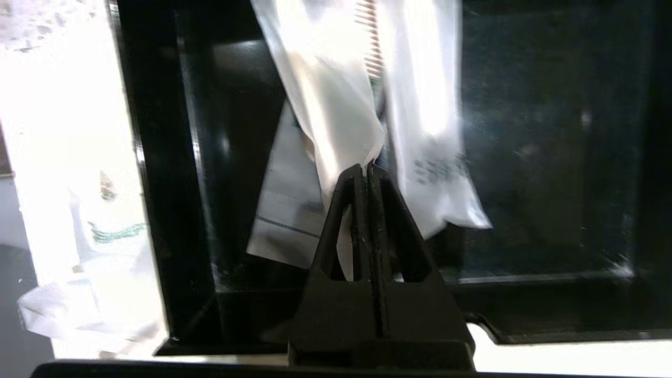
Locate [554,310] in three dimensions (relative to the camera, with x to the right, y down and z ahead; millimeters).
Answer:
(86, 46, 134)

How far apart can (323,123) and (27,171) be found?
160 mm

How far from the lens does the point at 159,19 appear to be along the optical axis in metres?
0.134

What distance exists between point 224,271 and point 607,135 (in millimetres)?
180

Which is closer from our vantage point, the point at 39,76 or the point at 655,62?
the point at 655,62

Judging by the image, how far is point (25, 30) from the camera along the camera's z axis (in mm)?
166

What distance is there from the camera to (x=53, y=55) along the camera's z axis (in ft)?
0.547

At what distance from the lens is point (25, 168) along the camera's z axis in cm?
17.6

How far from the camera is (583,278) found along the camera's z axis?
153 mm

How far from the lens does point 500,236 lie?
6.08 inches

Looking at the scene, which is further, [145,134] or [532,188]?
[532,188]

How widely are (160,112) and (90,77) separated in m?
0.069

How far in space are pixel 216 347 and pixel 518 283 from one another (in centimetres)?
13.2

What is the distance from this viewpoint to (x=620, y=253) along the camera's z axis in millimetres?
151

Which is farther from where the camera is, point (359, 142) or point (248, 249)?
point (248, 249)

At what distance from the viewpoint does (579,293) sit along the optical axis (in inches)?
5.65

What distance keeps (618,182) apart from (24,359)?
314mm

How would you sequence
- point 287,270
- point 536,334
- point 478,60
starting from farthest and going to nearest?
point 287,270
point 478,60
point 536,334

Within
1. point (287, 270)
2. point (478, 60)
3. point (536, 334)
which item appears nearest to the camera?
point (536, 334)

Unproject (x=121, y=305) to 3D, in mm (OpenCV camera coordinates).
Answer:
(-98, 52, 155)

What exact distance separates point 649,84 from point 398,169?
0.106 meters

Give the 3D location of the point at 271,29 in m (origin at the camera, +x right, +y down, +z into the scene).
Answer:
(-0.026, -0.066, 0.137)

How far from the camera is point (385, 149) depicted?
0.467 feet
